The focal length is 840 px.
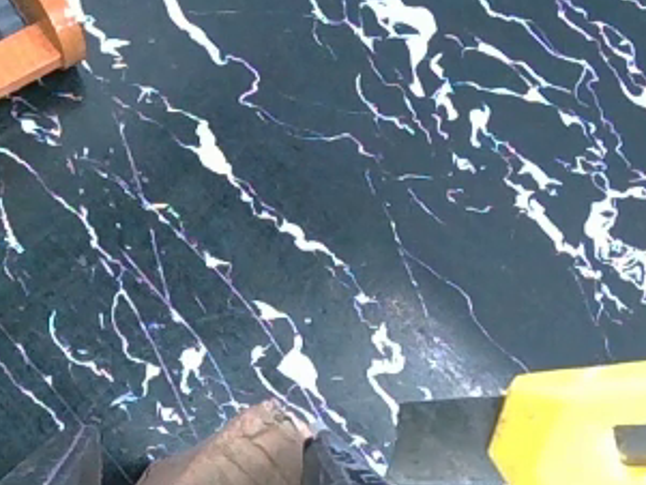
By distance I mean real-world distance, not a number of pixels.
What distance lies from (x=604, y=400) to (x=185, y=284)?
27.5 centimetres

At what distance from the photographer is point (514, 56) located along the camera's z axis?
45.8cm

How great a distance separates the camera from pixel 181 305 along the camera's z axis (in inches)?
14.62

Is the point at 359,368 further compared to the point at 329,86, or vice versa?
the point at 329,86

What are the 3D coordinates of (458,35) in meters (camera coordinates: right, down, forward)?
(0.067, -0.104, 0.454)

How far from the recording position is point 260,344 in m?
0.38

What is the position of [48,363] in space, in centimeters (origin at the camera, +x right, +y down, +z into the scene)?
(-11.9, 5.2, 34.8)

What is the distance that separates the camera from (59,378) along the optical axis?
13.66 inches

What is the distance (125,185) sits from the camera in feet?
1.25

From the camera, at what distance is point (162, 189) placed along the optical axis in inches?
15.21

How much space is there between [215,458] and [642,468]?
0.07 metres

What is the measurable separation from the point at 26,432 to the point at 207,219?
126 millimetres

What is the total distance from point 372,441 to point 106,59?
0.714ft

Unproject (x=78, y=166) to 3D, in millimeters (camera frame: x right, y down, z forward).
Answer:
(-112, -35, 379)

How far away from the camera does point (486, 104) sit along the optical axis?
17.53 inches

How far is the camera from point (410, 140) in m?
0.43

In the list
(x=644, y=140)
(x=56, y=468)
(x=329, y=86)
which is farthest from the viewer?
(x=644, y=140)

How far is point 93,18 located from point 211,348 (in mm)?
170

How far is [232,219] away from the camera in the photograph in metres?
0.39

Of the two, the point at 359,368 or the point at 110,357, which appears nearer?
the point at 110,357

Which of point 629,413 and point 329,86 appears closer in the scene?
point 629,413

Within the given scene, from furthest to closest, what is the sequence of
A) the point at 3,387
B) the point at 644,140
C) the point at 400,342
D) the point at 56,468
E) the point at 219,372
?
the point at 644,140, the point at 400,342, the point at 219,372, the point at 3,387, the point at 56,468

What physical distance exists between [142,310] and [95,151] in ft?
0.26
